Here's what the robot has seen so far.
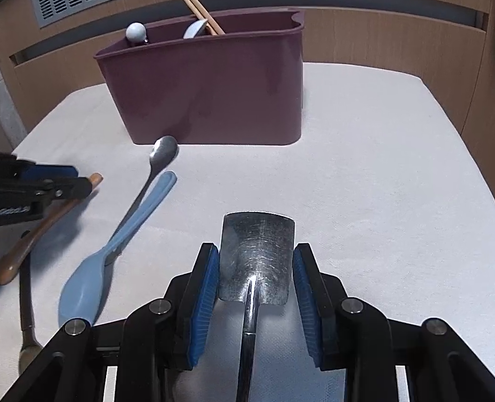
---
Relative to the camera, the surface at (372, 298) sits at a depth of 14.8 centimeters.
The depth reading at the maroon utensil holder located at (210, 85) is 21.6 centimeters.
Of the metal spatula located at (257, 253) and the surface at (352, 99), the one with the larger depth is the surface at (352, 99).
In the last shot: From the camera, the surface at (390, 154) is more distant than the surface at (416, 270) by 7.3 centimeters.
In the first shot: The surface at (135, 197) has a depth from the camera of 23.0 centimeters.
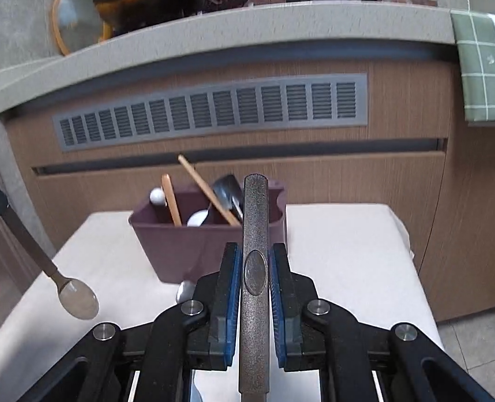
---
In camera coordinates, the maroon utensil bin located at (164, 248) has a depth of 34.0 centimeters.
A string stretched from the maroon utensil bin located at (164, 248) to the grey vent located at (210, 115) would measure 22.2 centimeters.
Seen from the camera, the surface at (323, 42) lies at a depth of 35.7 centimeters.
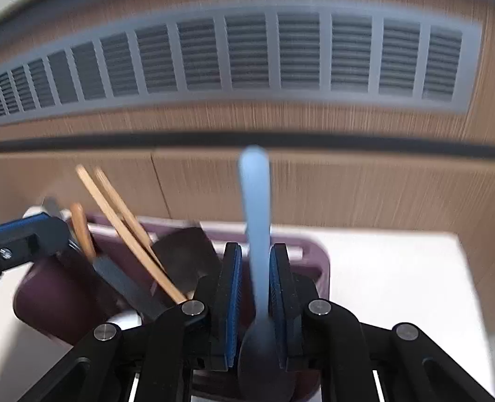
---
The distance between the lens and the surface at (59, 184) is 32.4 centimeters.
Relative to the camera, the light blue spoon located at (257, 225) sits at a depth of 14.2 centimeters.
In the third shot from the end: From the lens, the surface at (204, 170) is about 24.2 centimeters away.
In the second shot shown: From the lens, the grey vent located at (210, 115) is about 43.8 centimeters away.
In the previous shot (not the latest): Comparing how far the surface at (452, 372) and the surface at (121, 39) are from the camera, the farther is the surface at (121, 39).
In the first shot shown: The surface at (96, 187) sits 24.5 centimeters from the camera.
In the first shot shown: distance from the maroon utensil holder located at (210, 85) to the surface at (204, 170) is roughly 7.1 centimeters
